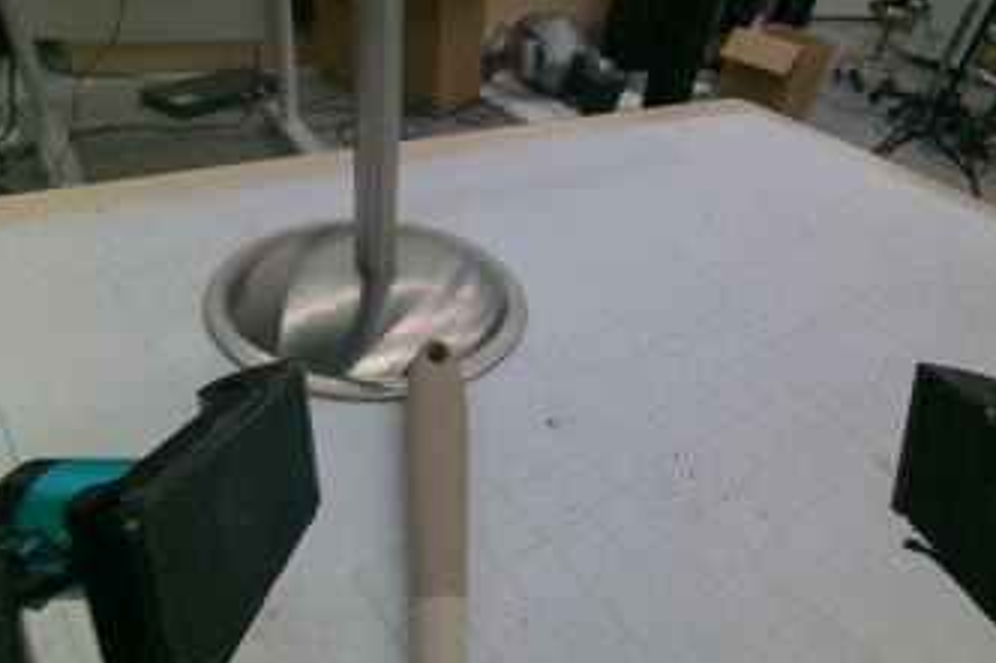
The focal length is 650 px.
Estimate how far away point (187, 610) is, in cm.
6.3
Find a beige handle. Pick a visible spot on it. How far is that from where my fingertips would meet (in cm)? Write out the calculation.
Where the fingertips would meet: pixel (595, 400), depth ≈ 11.4 cm
Beige handle: pixel (436, 382), depth ≈ 25.3 cm
Ahead = object depth - fingertip depth = 25.3 - 11.4 = 13.9 cm
Right of the fingertips ≈ -5.0 cm
Down from the fingertips ≈ 0.2 cm
Total distance = √(ahead² + right² + down²) = √(13.9² + (-5.0)² + 0.2²) = 14.8 cm
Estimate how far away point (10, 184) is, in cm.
148.5
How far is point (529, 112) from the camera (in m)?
2.404
